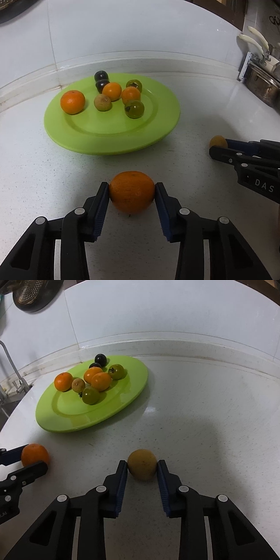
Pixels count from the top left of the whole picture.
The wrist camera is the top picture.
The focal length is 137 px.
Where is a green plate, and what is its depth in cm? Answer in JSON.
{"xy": [93, 135], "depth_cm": 16.5}
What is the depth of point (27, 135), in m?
0.179
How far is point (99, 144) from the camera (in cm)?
15.0
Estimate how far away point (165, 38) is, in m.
0.265
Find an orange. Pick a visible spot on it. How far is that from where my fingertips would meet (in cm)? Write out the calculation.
Where the fingertips would meet: pixel (131, 186), depth ≈ 13.1 cm
Orange: pixel (132, 190), depth ≈ 9.9 cm
Forward = object depth − fingertip depth = 9.9 − 13.1 = -3.2 cm
Right of the fingertips ≈ 0.1 cm
Down from the fingertips ≈ -0.5 cm
Straight-line distance = √(forward² + right² + down²) = √((-3.2)² + 0.1² + (-0.5)²) = 3.2 cm
